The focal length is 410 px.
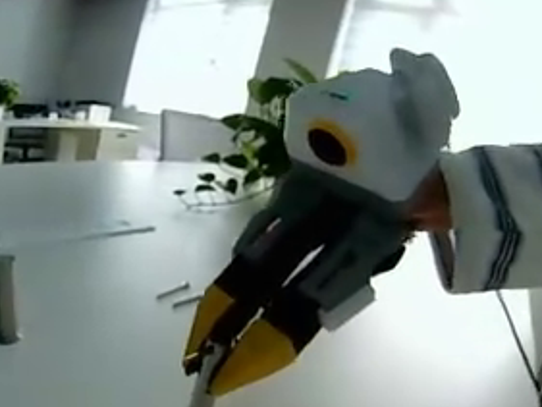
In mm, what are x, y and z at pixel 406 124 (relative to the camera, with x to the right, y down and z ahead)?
(63, -40, 185)

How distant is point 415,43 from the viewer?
2.451 m

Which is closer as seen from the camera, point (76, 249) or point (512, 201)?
point (512, 201)

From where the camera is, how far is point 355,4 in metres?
2.677

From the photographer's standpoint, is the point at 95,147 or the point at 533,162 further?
the point at 95,147

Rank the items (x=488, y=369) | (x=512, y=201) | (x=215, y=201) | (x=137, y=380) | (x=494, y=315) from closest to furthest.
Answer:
(x=512, y=201), (x=137, y=380), (x=488, y=369), (x=494, y=315), (x=215, y=201)

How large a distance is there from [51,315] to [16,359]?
7.1 centimetres

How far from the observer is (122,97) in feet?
13.822

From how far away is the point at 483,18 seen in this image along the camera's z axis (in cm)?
218.8

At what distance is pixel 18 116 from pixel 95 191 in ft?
9.986

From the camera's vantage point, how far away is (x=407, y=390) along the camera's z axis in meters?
0.324

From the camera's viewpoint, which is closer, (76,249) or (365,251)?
(365,251)

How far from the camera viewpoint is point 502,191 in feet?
0.729

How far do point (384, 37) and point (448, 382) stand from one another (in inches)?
104.62

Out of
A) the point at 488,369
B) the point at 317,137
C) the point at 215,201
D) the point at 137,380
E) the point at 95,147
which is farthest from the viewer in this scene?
the point at 95,147

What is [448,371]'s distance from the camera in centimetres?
37.9

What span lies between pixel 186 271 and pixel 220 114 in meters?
3.124

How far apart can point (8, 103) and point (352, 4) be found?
2647mm

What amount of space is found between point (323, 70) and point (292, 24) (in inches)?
19.41

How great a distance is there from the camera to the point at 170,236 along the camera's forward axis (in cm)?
58.7

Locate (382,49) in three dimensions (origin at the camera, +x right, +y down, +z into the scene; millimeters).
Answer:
(744, -1086, 2578)

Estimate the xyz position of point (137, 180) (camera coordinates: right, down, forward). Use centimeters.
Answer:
(-32.4, -6.7, 97.0)

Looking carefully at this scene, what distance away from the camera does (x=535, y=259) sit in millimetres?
217
